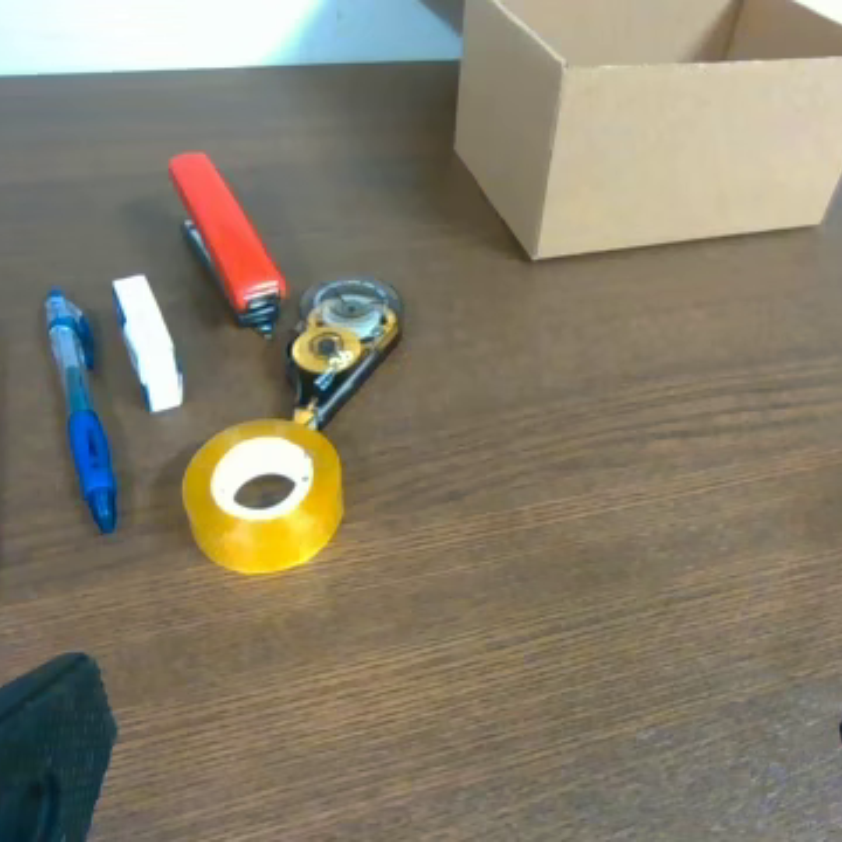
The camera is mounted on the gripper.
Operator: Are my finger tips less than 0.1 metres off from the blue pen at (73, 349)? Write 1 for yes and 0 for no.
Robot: 0
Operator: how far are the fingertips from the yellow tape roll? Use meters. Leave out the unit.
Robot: 0.17
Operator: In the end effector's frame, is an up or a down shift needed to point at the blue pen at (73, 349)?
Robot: down
